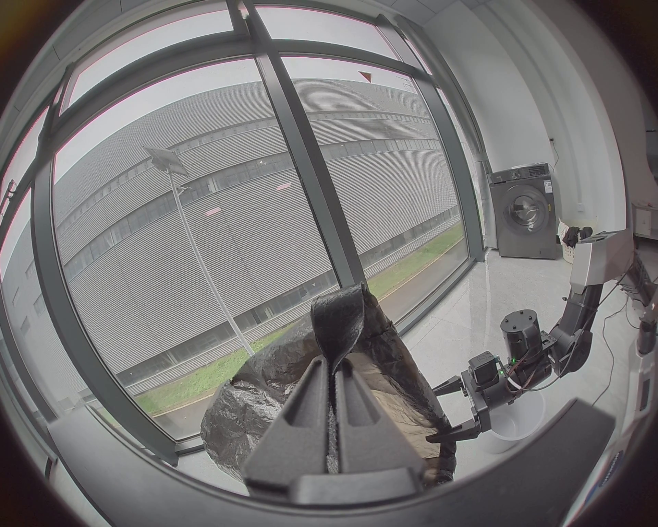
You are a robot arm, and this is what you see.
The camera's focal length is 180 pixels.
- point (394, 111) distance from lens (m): 1.035
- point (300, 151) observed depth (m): 0.726
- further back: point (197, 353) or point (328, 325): point (197, 353)
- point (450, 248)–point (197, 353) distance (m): 1.930
